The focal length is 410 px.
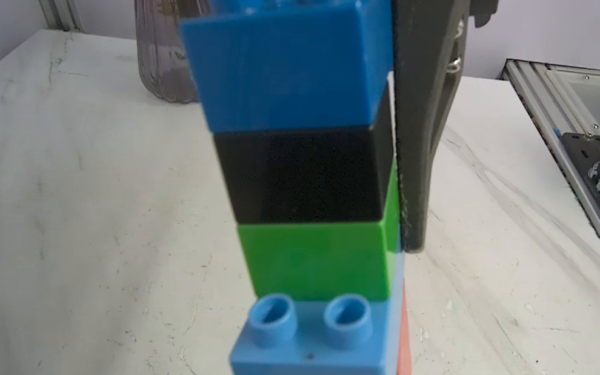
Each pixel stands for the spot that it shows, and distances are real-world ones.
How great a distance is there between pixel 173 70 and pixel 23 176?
18.8cm

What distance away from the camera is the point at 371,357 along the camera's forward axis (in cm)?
7.9

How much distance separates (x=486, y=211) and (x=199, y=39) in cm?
41.2

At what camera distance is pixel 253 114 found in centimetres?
8.0

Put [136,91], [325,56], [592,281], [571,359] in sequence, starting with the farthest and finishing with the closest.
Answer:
[136,91]
[592,281]
[571,359]
[325,56]

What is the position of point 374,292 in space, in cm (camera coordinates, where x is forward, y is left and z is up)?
(8.9, -1.7, -2.2)

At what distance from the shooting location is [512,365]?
30.1 cm

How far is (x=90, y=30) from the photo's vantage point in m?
0.73

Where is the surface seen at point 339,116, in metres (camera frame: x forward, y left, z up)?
(0.075, -0.008, 0.012)

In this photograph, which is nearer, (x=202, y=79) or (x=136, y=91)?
(x=202, y=79)

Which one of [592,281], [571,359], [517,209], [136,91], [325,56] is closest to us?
[325,56]

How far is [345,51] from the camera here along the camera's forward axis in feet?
0.23

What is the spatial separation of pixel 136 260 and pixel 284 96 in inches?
13.26

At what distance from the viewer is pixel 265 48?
2.91 inches

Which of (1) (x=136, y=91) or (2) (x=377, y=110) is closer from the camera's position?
(2) (x=377, y=110)

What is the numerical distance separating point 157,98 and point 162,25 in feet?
0.28

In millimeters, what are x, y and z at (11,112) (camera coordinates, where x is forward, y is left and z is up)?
(525, 311, 79)

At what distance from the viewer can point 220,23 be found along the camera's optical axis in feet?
0.24

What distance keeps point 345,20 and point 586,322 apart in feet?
1.25

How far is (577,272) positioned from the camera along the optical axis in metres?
0.36

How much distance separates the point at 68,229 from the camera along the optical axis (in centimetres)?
40.3

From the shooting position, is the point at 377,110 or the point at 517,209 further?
the point at 517,209

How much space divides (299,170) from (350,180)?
0.034ft
